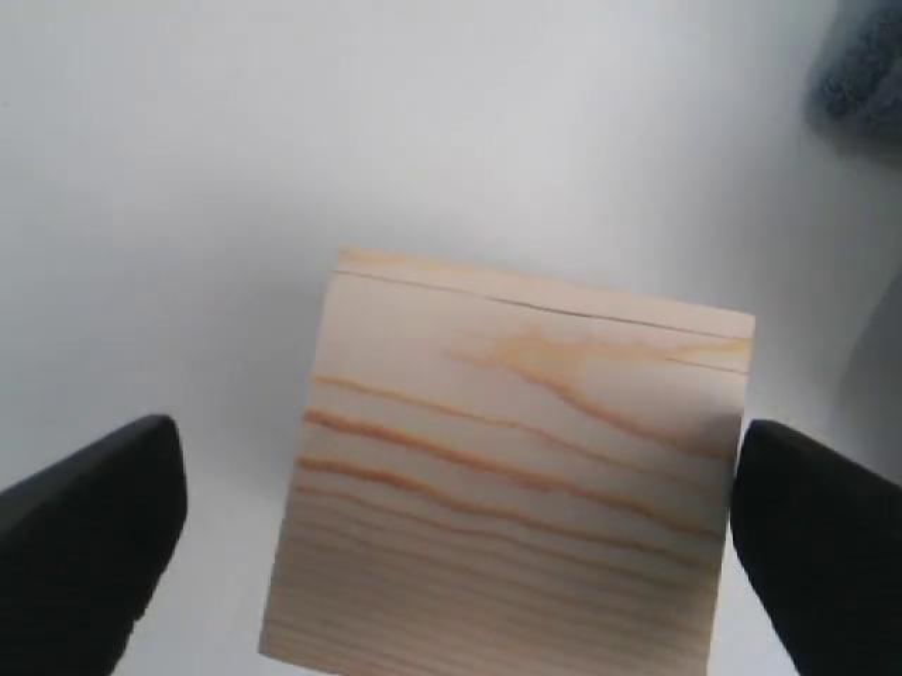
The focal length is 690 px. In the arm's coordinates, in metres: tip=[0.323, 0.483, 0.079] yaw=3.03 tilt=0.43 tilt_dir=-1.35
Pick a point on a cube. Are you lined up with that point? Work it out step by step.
Cube: at (522, 465)
Going straight down, the gripper lands at: (458, 504)
Offset right in the picture ≈ 0.011 m
Offset up in the picture ≈ 0.008 m
Picture right, in the arm's axes = (cos(yaw), sin(yaw)) = (cos(3.03), sin(3.03)) = (-0.994, 0.111)
Picture up, in the arm's axes = (-sin(yaw), cos(yaw)) = (-0.111, -0.994)
Move = offset right · picture right + offset up · picture up = 0.011 · (-0.994, 0.111) + 0.008 · (-0.111, -0.994) = (-0.012, -0.007) m
Target = tip + move = (0.323, 0.483) + (-0.012, -0.007) = (0.311, 0.476) m
Distance to move = √((-0.012)² + (-0.007)²) = 0.014 m
Lined up (within 0.02 m)? 0.014 < 0.02, so yes
